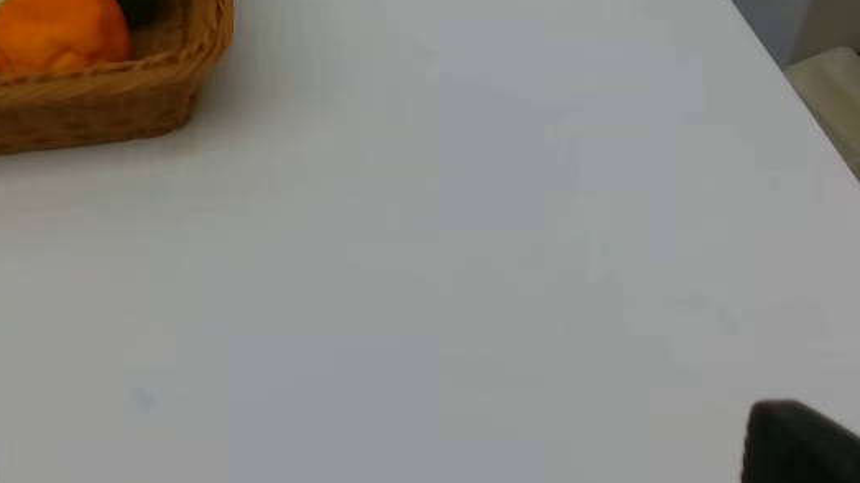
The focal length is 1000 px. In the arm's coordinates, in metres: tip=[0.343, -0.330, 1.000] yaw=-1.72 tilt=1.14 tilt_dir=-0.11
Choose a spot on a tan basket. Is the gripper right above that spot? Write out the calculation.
Tan basket: pixel (20, 105)
Going straight down, the gripper lands: below the image
Gap right in the image ≈ -0.161 m
Gap up in the image ≈ 0.308 m
Image right, in the arm's axes = (cos(yaw), sin(yaw)) = (cos(-1.72), sin(-1.72)) = (-0.149, -0.989)
Image up, in the arm's axes = (-sin(yaw), cos(yaw)) = (0.989, -0.149)
Move = gap right * image right + gap up * image up = -0.161 * (-0.149, -0.989) + 0.308 * (0.989, -0.149) = (0.329, 0.113) m
New position = tip + move = (0.343, -0.330) + (0.329, 0.113) = (0.672, -0.217) m
Distance to move = sqrt(0.329^2 + 0.113^2) = 0.348 m
Lined up (within 0.02 m)? 0.348 >= 0.02, so no
